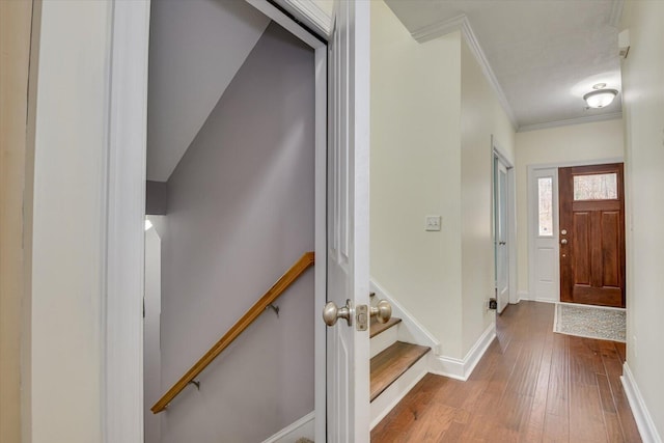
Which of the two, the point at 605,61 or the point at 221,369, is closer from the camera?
the point at 221,369

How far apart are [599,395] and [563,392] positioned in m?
0.20

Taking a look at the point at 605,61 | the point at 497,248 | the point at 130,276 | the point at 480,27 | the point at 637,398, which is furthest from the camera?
the point at 497,248

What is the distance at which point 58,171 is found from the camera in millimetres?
604

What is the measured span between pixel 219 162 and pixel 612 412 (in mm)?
3020

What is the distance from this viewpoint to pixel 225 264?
2.30 meters

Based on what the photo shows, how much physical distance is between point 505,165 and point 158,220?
4.48 m

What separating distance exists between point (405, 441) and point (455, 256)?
1243 millimetres

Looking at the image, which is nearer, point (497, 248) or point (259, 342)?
point (259, 342)

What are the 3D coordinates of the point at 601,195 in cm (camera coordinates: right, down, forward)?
(374, -36, 439)

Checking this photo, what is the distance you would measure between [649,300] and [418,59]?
214 cm

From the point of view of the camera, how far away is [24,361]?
22.4 inches

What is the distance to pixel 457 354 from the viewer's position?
2.34 metres

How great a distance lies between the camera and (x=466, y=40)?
8.23 feet

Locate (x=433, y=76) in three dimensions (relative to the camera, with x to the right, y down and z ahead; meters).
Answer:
(0.79, -1.13, 2.46)

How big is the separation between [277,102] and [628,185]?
2.45 metres

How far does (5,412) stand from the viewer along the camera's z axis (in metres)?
0.54

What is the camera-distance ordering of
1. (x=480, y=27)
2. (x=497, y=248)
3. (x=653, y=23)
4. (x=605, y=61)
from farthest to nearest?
(x=497, y=248), (x=605, y=61), (x=480, y=27), (x=653, y=23)

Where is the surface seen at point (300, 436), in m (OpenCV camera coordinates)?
(-0.17, 1.15, 1.69)

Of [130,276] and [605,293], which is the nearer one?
[130,276]

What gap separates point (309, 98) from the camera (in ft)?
5.71

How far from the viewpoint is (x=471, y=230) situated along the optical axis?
259 cm

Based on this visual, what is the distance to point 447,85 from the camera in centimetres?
239
